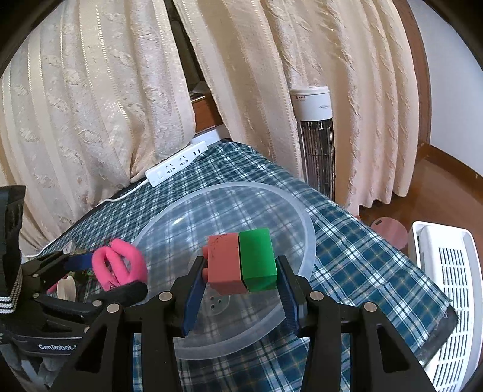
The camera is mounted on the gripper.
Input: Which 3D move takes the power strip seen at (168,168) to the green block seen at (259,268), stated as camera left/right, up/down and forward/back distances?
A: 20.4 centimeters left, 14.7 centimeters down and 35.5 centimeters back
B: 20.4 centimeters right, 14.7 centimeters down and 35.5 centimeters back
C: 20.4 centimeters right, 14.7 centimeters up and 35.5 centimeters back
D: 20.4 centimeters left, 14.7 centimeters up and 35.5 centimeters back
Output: B
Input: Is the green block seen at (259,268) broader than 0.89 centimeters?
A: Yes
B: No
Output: A
